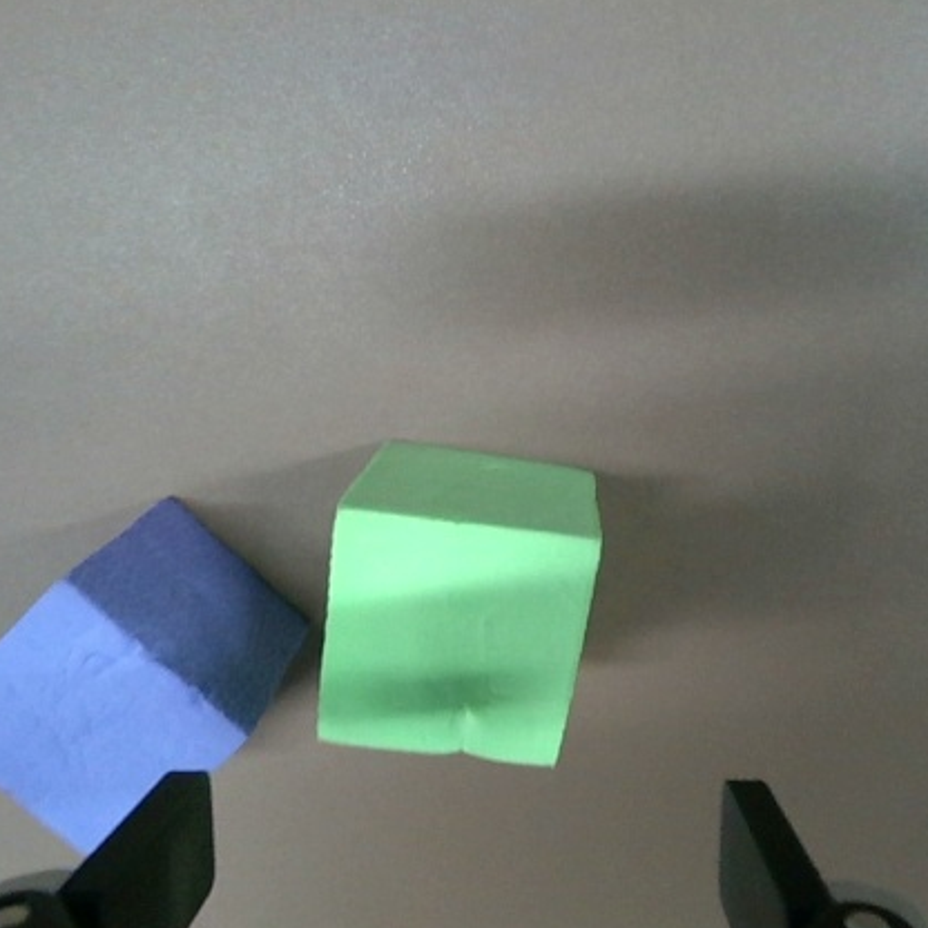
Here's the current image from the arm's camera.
(1) Camera distance of the loose green cube seen at (x=458, y=603) in mm? A rough figure will do. Just the number.
Solution: 197
(2) Would the loose green cube seen at (x=458, y=603) make it through a 30 mm-wide passage? (Y/N)
Solution: N
(3) Please estimate how far the loose green cube seen at (x=458, y=603) lies from the blue-purple cube seen at (x=114, y=674). (in mm) A rough figure will do. Just the number.
Solution: 85
